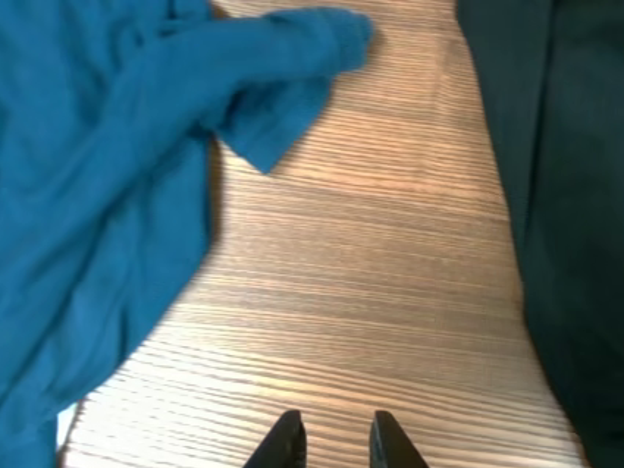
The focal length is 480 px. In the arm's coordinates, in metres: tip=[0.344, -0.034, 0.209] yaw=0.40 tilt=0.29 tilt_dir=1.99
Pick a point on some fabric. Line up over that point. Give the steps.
Fabric: at (55, 103)
Spot straight below the gripper: (342, 260)
Offset right in the picture ~ -0.170 m
Offset up in the picture ~ 0.095 m
Picture right, in the arm's axes = (cos(yaw), sin(yaw)) = (cos(0.40), sin(0.40)) = (0.921, 0.389)
Picture up, in the arm's axes = (-sin(yaw), cos(yaw)) = (-0.389, 0.921)
Move = offset right * picture right + offset up * picture up = -0.170 * (0.921, 0.389) + 0.095 * (-0.389, 0.921) = (-0.194, 0.021) m
New position = tip + move = (0.344, -0.034) + (-0.194, 0.021) = (0.150, -0.013) m
Distance to move = sqrt((-0.194)**2 + 0.021**2) = 0.195 m
Lined up before the move (within 0.02 m)? 0.195 >= 0.02, so no
